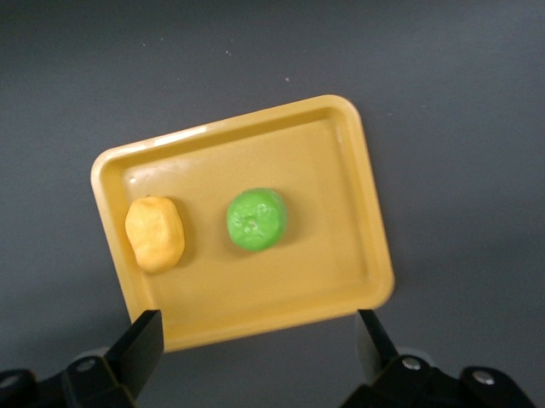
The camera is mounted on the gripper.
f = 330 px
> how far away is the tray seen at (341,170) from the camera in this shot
It's roughly 40.7 centimeters from the lens.
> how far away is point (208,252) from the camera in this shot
It's roughly 42.1 centimeters from the lens.
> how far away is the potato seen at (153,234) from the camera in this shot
It's roughly 35.9 centimeters from the lens.
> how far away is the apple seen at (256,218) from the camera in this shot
It's roughly 34.9 centimeters from the lens.
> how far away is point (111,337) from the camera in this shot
It's roughly 43.6 centimeters from the lens.
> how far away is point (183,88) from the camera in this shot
It's roughly 40.5 centimeters from the lens.
